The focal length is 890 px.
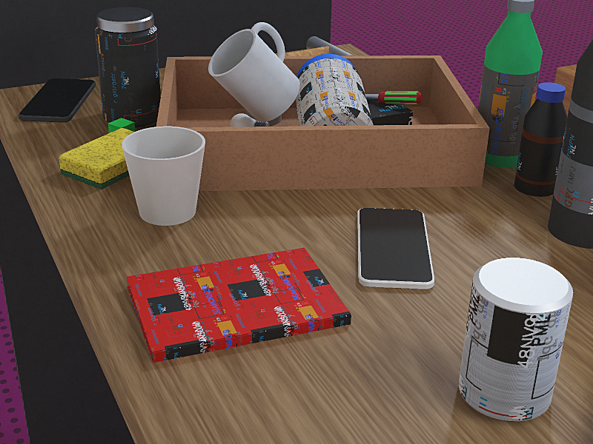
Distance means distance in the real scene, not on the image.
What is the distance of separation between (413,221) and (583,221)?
0.17 meters

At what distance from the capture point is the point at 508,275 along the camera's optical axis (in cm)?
67.3

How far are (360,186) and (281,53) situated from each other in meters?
0.22

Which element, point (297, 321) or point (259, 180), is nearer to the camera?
point (297, 321)

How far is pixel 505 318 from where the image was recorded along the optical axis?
645 mm

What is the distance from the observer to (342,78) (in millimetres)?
1080

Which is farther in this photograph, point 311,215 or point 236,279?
point 311,215

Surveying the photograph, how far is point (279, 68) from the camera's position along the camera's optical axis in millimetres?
1079

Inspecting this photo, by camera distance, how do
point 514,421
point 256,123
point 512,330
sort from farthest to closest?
1. point 256,123
2. point 514,421
3. point 512,330

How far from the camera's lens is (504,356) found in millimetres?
660

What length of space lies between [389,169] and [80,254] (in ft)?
1.20

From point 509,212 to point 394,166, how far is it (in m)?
0.14

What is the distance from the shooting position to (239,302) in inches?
31.88

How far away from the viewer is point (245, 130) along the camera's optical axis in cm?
99.6

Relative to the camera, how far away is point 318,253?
910 millimetres

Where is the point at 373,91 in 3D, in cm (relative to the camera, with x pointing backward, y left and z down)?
(-124.9, -10.9, -18.4)

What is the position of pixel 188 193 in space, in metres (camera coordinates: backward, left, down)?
(-0.942, 0.115, -0.030)
